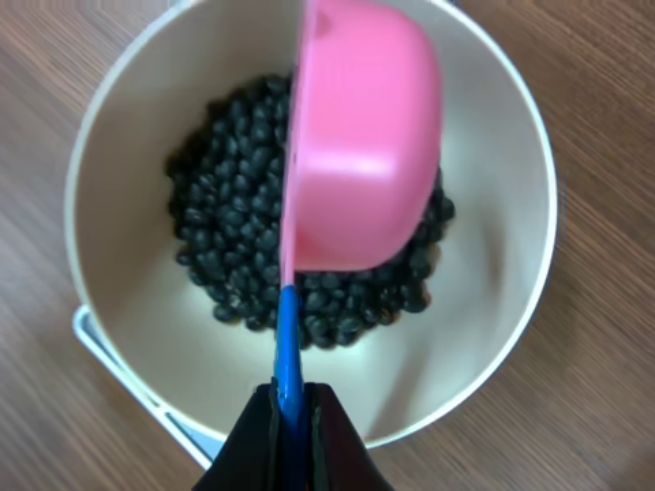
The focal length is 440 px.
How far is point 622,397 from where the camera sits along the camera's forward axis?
0.769 ft

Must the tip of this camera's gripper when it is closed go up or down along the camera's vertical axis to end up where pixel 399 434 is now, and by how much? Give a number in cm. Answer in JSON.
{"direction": "down", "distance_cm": 2.6}

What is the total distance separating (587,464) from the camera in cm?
23.5

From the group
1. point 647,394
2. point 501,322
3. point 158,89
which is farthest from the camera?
point 647,394

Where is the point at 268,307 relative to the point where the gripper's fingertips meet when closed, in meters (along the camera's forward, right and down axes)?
(0.110, -0.021, -0.006)

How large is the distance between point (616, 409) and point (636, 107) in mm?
156

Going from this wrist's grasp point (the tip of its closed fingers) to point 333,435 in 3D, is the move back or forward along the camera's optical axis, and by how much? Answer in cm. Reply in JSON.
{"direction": "back", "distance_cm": 2.6}

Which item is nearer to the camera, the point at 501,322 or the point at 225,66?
the point at 501,322

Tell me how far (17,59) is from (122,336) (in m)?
0.235

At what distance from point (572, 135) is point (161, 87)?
0.207 meters

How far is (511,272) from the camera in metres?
0.157

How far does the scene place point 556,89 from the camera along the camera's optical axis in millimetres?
243

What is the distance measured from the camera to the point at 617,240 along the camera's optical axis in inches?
9.35

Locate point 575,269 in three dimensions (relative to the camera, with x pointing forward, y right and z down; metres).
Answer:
(0.239, 0.128, 0.012)

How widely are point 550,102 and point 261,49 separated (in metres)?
0.157

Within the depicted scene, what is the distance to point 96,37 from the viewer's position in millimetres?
271

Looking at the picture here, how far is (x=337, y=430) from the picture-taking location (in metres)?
0.071

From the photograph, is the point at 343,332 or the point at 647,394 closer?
the point at 343,332

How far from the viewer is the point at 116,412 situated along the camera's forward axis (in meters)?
0.261

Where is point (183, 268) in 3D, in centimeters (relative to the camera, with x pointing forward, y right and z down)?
(20.7, -6.9, 1.1)

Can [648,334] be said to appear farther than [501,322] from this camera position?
Yes

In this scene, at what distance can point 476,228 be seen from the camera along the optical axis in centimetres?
18.8

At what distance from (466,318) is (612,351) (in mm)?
116

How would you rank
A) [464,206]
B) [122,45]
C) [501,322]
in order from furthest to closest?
1. [122,45]
2. [464,206]
3. [501,322]

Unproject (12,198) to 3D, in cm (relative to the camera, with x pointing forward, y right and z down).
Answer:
(27.3, -20.6, -3.1)

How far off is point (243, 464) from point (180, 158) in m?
0.166

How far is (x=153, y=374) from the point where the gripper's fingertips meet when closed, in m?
0.085
